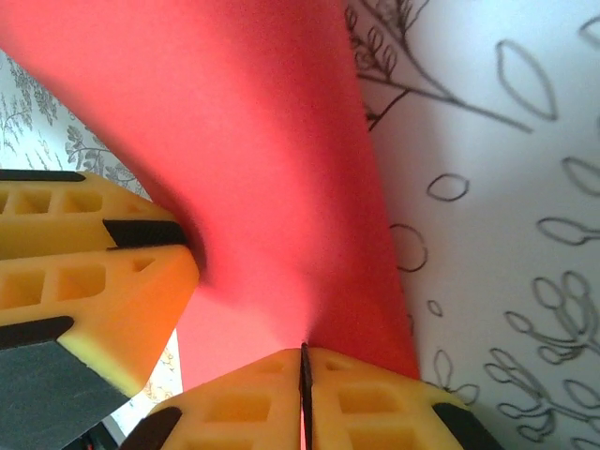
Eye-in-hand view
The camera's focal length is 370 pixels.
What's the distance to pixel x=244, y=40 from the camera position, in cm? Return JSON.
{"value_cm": 6.2}
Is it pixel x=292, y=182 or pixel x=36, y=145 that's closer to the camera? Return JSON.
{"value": "pixel x=292, y=182"}
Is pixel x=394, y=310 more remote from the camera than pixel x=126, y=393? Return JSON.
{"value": false}
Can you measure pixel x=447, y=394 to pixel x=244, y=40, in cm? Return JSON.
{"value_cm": 7.2}
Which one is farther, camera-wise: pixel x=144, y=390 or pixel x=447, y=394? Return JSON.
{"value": "pixel x=144, y=390"}
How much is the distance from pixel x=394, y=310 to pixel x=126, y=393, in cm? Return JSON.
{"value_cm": 7.4}
